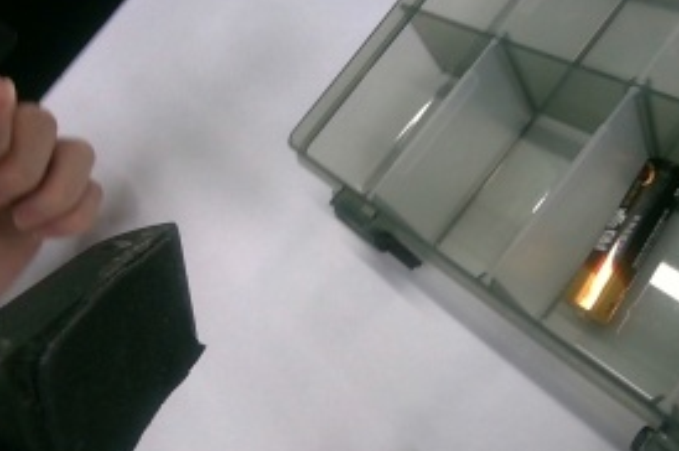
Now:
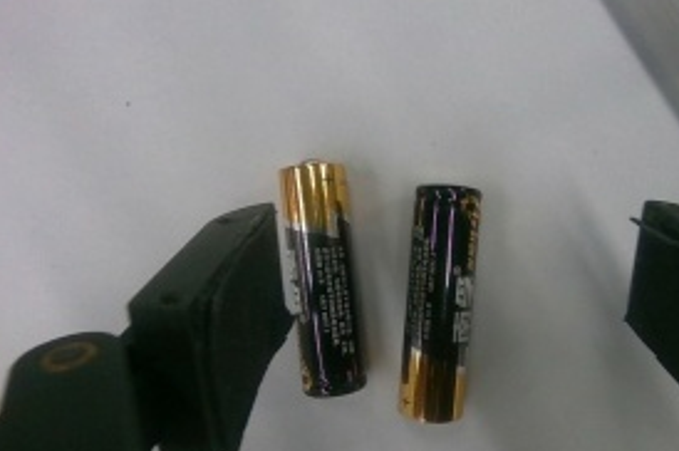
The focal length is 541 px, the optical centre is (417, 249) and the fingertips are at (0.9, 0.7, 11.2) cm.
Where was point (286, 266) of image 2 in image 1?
out of view
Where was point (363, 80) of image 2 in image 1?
[335, 417]
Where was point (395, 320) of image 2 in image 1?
out of view
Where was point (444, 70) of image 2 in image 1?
[379, 396]
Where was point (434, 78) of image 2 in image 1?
[374, 402]
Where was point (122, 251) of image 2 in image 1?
out of view
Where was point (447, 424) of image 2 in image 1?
out of view
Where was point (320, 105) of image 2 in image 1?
[314, 441]
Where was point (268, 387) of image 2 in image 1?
out of view
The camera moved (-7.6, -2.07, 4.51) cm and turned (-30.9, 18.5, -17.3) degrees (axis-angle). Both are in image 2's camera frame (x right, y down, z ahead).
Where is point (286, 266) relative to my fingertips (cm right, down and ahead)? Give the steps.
Match in image 1: out of view, so can't triangulate
Depth by eye ≈ 11.7 cm
Right of the camera = (x − centre x) × depth ÷ focal length = (286 − 417) × 11.7 ÷ 541 = -2.8 cm
Down from the camera = (y − centre y) × depth ÷ focal length = (266 − 249) × 11.7 ÷ 541 = 0.4 cm
From the fingertips = (right, down, depth) − fingertips = (-2.8, 0.4, 11.7) − (0.9, 0.7, 11.2) = (-3.7, -0.3, 0.5) cm
Would the fingertips close on that exact spot? maybe
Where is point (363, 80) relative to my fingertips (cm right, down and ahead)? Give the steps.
Match in image 1: (335, 417)
Lens distortion: small
Without the rotation = (335, 417) rotated by (30.9, -18.5, 17.3) degrees = (133, 56)
Parallax in x = 133 − 363 = -230 px
Pixels from centre = 133 − 417 = -284 px
Depth = (focal length × move right − pixels from centre × move ahead) ÷ parallax = (541 × (-7.6) − (-284) × 4.51) ÷ (-230) = (-4111.6 − (-1280.84)) ÷ (-230) = -2830.76 ÷ (-230) = 12.3 cm
Right of the camera = (x − centre x) × depth ÷ focal length = (363 − 417) × 12.3 ÷ 541 = -1.2 cm
Down from the camera = (y − centre y) × depth ÷ focal length = (80 − 249) × 12.3 ÷ 541 = -3.8 cm
From the fingertips = (right, down, depth) − fingertips = (-1.2, -3.8, 12.3) − (0.9, 0.7, 11.2) = (-2.1, -4.5, 1.1) cm
Would the fingertips close on that exact spot? no
